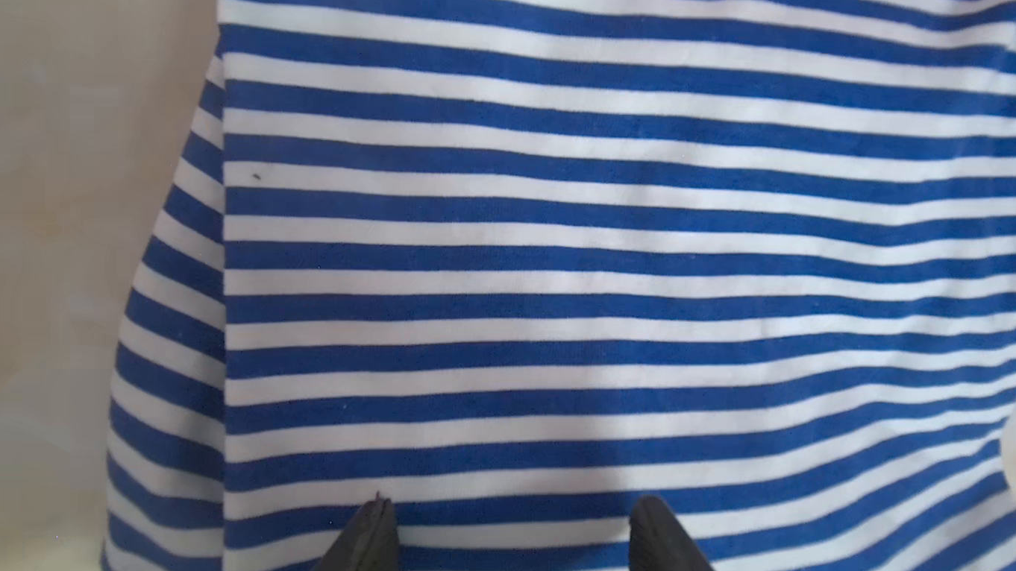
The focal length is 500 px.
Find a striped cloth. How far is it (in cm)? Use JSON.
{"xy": [612, 219], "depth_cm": 10.3}
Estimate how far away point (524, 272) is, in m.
0.10
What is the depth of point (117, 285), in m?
0.10
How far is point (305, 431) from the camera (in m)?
0.10
